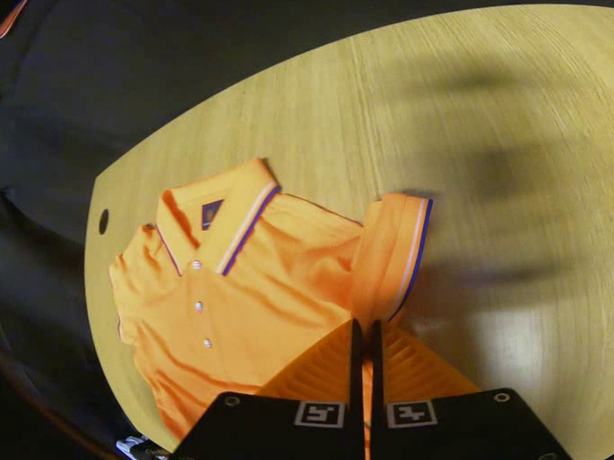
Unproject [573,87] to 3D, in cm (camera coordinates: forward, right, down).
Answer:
(12.7, 21.0, -12.8)

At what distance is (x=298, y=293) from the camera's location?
226mm

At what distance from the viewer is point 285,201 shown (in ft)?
0.835

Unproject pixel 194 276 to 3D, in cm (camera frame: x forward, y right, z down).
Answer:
(29.2, -12.3, 5.8)

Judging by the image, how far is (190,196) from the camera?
1.059 feet

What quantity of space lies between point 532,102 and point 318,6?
0.767 feet

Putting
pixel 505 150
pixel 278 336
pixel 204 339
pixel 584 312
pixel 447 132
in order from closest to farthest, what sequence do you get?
1. pixel 584 312
2. pixel 505 150
3. pixel 447 132
4. pixel 278 336
5. pixel 204 339

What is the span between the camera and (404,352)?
10.1cm

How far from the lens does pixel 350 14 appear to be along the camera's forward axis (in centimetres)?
22.2

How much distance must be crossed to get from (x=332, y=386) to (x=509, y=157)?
19.7cm

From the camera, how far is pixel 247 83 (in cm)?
33.1

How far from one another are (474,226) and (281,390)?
163 millimetres

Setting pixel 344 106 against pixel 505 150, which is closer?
pixel 505 150

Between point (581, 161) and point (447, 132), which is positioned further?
point (447, 132)

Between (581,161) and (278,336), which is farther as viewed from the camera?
(278,336)

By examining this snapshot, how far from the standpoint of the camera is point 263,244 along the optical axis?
9.91 inches

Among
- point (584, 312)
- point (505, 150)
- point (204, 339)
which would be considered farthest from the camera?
point (204, 339)

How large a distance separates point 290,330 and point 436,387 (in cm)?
16.5

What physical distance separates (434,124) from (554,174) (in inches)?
4.14

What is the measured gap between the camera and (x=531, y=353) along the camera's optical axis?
130mm

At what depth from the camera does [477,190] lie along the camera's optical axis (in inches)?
6.80

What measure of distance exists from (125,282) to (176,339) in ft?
0.499

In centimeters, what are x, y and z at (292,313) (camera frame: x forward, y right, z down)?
(22.6, -1.4, 7.7)
